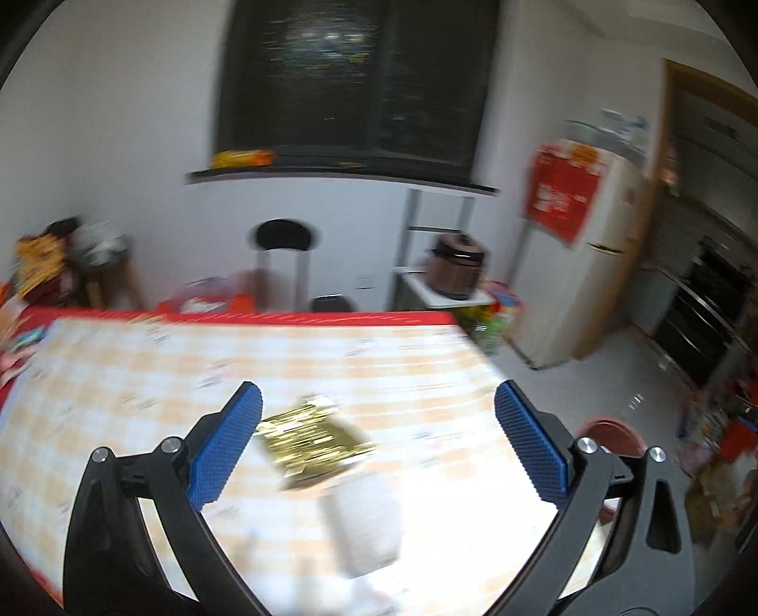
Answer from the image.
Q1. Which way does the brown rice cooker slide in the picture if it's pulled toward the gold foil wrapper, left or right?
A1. Left.

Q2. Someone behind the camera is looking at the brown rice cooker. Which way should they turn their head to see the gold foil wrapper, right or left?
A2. Left.

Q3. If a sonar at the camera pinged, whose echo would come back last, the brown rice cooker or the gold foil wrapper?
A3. The brown rice cooker.

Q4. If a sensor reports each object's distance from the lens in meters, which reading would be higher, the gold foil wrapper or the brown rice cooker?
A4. The brown rice cooker.

